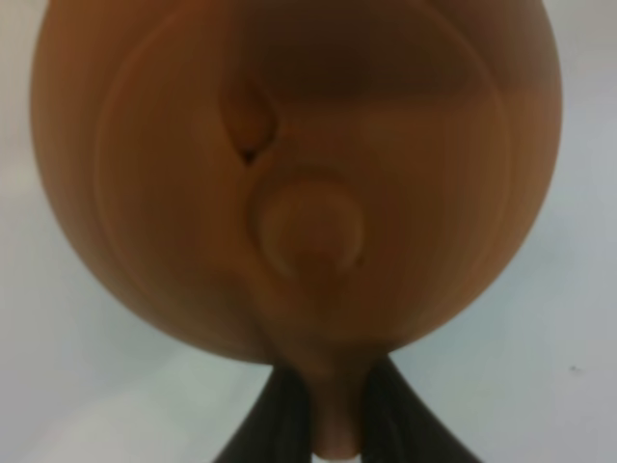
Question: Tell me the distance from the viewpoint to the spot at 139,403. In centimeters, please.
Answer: It's about 18.6 centimeters away.

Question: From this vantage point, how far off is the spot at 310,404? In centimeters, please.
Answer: It's 10.7 centimeters away.

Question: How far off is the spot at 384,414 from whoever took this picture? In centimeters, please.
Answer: 9.1 centimeters or so.

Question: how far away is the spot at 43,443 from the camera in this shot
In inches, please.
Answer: About 6.7 inches.

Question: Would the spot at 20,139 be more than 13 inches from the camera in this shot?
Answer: nope

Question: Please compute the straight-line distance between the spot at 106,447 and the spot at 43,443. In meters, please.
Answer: The distance is about 0.021 meters.

